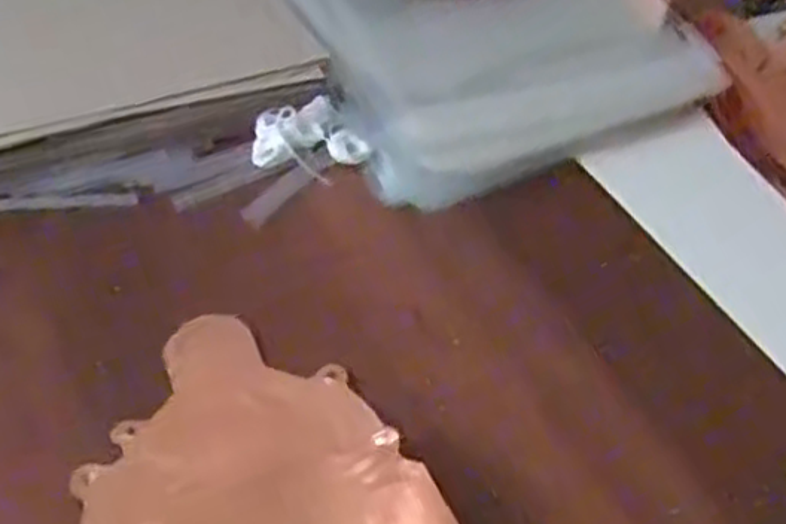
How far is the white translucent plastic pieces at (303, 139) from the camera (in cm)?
52.0
